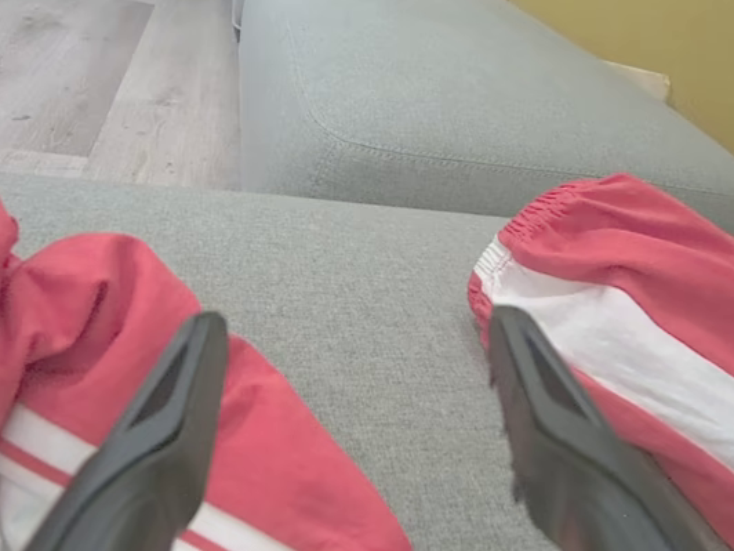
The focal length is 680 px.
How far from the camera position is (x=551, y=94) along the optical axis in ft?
2.535

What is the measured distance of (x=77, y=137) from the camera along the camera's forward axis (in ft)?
4.115

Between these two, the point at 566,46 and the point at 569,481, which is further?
the point at 566,46

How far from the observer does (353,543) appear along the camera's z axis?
7.58 inches

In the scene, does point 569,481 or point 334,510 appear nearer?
point 569,481

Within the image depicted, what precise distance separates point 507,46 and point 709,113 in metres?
0.293

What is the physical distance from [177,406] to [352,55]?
74.7 cm

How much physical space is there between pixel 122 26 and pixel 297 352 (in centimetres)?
190.5

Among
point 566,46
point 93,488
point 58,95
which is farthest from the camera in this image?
point 58,95

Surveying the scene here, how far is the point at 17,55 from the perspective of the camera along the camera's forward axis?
5.082ft

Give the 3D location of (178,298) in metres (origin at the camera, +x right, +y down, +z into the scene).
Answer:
(-0.056, 0.007, 0.201)

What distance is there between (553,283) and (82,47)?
1701 millimetres

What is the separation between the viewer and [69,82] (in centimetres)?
146.9

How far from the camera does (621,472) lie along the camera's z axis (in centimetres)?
7.4

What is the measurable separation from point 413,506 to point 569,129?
1.900ft

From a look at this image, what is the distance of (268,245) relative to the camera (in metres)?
0.355

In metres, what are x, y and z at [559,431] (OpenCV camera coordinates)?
(0.023, 0.018, 0.080)

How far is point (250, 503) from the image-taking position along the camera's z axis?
194mm

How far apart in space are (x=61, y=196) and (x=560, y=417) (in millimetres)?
355

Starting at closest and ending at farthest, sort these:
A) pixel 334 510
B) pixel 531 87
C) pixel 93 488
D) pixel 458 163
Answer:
pixel 93 488, pixel 334 510, pixel 458 163, pixel 531 87

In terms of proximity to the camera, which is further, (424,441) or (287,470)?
(424,441)

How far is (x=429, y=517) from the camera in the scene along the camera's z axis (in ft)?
0.727

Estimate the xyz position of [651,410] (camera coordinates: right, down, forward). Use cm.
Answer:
(10.1, 4.8, 24.1)
